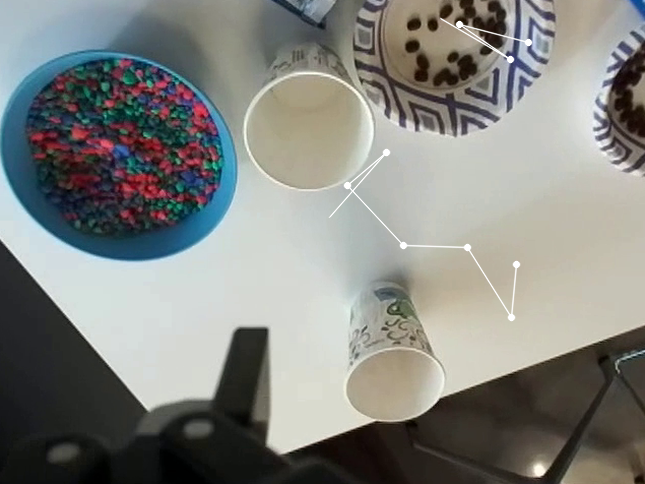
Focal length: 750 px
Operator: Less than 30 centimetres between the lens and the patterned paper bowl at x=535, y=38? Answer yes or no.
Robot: No
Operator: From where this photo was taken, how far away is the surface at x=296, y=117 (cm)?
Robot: I'd say 61.9 centimetres.
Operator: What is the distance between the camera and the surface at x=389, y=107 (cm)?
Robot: Estimated at 58.4 centimetres.
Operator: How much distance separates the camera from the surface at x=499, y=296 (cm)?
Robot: It's about 73.4 centimetres away.
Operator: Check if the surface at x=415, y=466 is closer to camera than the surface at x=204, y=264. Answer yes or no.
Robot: No
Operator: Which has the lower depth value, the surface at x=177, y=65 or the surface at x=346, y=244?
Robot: Closer: the surface at x=177, y=65
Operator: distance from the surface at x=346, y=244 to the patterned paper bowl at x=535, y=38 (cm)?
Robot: About 24.2 centimetres.
